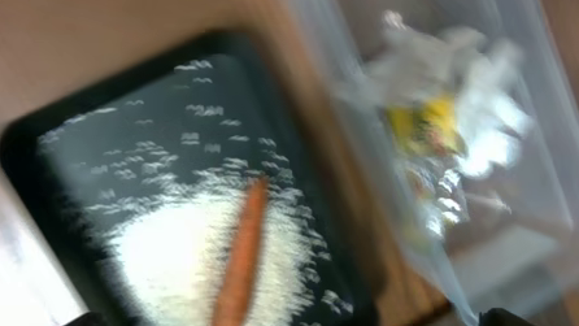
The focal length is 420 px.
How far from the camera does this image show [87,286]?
313 mm

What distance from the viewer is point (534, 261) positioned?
324mm

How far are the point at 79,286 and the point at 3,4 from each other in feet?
0.69

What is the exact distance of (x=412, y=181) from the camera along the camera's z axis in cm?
36.9

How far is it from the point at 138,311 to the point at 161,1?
0.789 ft

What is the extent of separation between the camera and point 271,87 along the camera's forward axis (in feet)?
1.10

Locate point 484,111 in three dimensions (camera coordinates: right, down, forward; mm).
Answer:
(143, -38, 309)

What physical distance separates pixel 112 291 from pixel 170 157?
11.5 cm

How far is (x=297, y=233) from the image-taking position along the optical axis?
0.35m

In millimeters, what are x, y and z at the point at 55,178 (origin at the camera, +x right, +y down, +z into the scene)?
(-175, 12, 313)

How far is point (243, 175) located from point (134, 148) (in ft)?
0.28

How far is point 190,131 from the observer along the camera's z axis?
330 millimetres

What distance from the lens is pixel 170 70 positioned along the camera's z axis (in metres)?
0.32

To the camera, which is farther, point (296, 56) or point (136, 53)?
point (296, 56)

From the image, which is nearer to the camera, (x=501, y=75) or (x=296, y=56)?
(x=501, y=75)

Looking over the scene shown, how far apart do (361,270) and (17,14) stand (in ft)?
1.09

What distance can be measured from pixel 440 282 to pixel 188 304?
0.644ft

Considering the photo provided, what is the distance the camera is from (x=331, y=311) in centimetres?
36.3

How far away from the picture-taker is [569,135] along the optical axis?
292 millimetres

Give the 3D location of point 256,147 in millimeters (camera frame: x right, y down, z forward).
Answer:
(-27, -12, 341)

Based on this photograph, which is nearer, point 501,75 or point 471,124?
point 501,75
